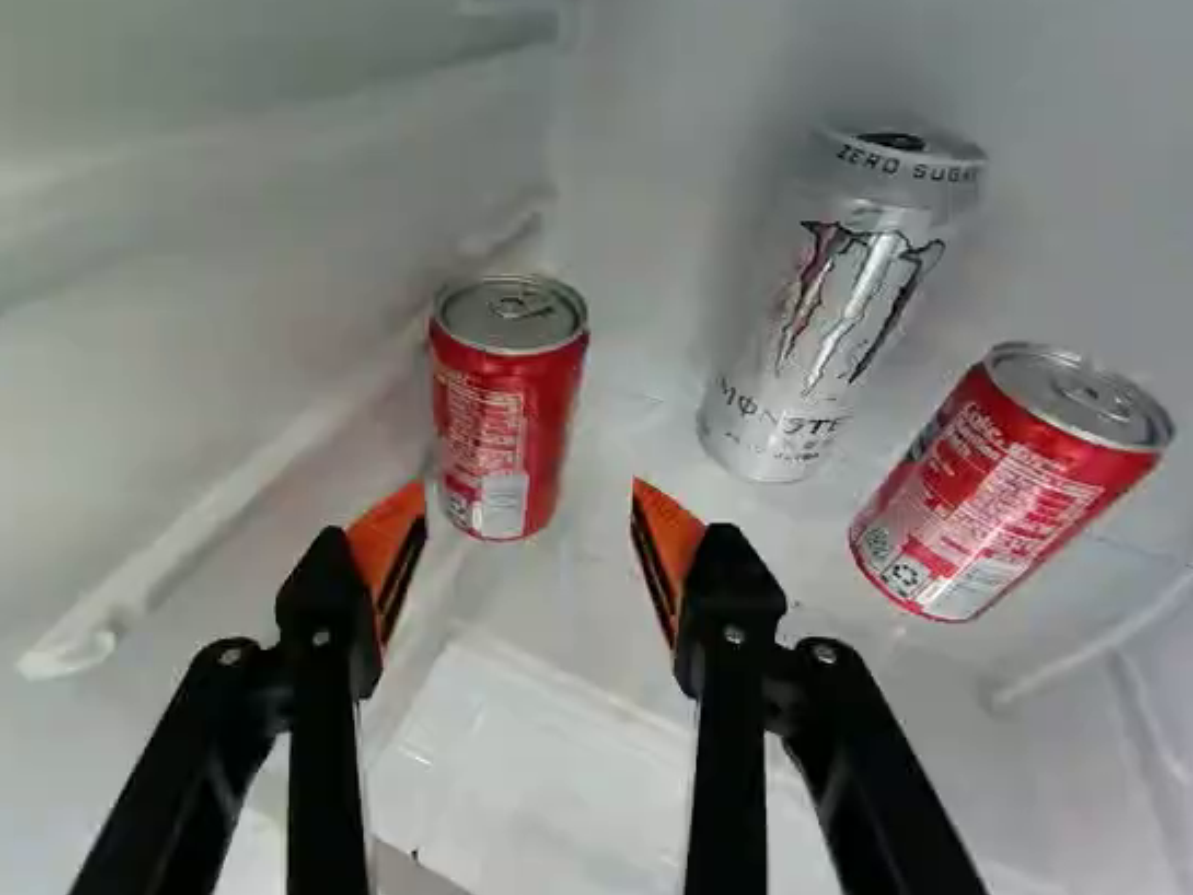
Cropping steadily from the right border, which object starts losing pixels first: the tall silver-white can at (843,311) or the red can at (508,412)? the tall silver-white can
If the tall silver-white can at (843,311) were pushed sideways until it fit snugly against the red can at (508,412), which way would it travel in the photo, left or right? left
